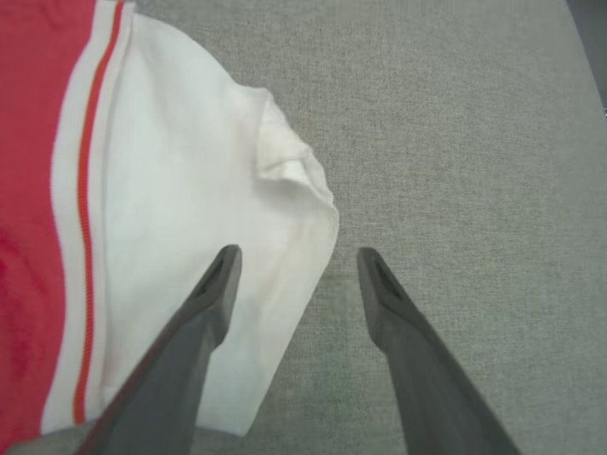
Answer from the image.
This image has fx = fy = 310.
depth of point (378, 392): 0.128 meters
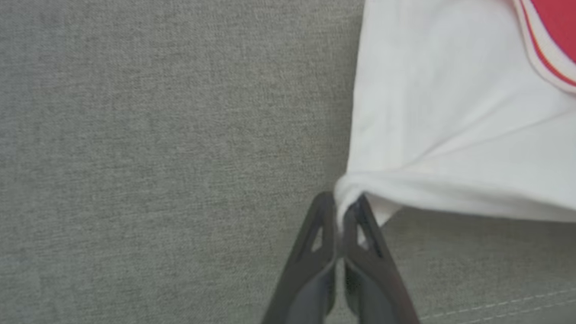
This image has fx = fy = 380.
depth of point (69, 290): 0.145 meters
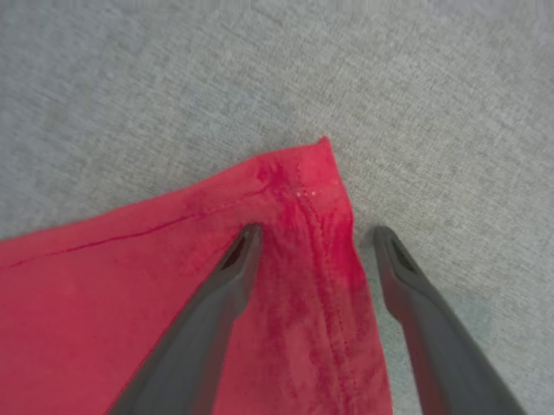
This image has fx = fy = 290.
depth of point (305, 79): 0.088 meters
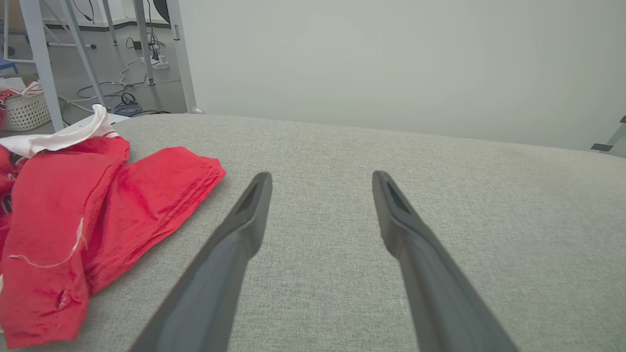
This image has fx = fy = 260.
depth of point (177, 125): 0.404 meters
